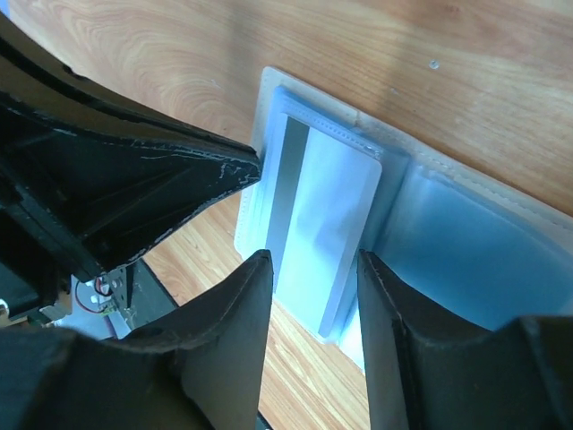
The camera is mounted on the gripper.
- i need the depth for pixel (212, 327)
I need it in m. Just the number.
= 0.076
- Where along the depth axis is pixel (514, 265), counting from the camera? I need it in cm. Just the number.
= 11.2
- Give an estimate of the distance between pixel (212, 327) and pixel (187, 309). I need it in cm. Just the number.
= 1.6
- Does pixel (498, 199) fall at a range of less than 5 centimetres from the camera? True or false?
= False
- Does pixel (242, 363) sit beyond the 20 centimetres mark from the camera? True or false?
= False
